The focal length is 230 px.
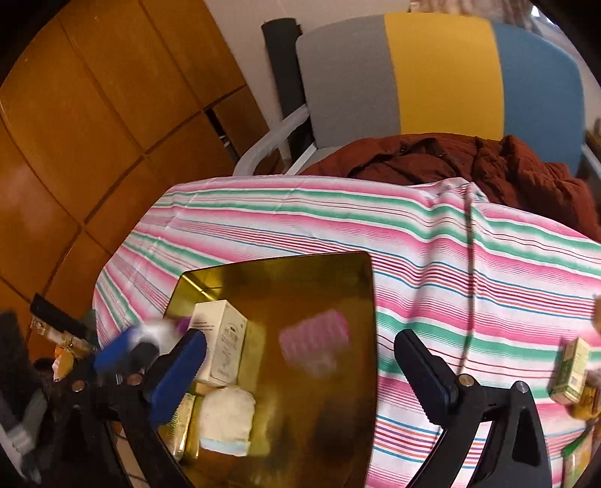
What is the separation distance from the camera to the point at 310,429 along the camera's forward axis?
18.9cm

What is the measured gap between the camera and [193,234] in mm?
473

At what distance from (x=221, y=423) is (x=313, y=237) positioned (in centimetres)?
26.9

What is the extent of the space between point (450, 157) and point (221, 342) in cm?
59.1

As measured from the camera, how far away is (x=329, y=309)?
262 millimetres

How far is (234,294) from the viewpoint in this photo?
0.324 metres

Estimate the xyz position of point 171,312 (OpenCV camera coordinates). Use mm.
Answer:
(-185, 71, 294)

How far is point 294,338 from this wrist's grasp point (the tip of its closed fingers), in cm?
13.6

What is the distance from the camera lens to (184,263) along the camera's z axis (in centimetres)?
42.1

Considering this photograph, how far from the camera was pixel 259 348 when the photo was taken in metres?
0.263

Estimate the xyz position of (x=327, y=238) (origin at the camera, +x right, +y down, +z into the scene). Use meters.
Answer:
(0.039, -0.035, 0.326)

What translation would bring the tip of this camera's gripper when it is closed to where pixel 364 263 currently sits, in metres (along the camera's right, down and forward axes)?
(0.066, -0.037, 0.107)

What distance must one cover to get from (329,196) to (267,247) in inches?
5.36

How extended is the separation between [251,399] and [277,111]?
57.13 inches

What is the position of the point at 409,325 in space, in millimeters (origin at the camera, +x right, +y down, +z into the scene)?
(117, 65, 219)

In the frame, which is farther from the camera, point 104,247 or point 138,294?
point 104,247

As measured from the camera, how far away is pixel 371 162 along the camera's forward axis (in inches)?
20.05

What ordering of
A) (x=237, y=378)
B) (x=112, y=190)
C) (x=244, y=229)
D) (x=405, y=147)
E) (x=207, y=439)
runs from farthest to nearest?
(x=112, y=190) → (x=405, y=147) → (x=244, y=229) → (x=237, y=378) → (x=207, y=439)

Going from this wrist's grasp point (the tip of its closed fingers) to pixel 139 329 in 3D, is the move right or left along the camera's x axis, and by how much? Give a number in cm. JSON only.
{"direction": "left", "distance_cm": 12.0}

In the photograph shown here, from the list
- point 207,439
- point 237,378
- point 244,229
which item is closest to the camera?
point 207,439

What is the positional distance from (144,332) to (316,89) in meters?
0.954

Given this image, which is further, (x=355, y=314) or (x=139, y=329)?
(x=355, y=314)

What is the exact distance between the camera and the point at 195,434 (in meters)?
0.209

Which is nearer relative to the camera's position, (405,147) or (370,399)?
(370,399)

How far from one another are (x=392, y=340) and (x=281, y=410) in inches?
5.48

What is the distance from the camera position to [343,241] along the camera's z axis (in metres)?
0.314

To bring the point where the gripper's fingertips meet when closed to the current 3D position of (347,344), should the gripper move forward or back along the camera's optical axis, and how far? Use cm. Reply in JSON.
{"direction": "forward", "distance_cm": 10.2}
